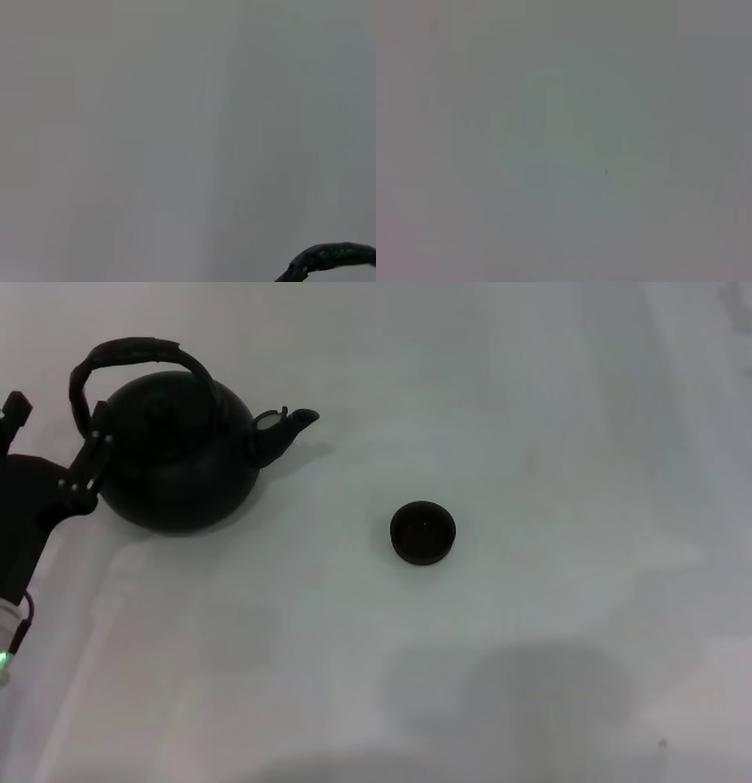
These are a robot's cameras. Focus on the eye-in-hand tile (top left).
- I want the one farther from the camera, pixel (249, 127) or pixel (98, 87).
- pixel (249, 127)
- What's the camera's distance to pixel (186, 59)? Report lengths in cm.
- 47.3cm
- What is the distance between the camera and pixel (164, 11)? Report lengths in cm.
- 44.8cm
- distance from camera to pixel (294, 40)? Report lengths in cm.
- 51.0cm
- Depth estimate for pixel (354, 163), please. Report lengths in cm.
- 52.4cm
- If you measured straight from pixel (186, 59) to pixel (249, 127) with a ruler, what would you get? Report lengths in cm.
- 13.0cm
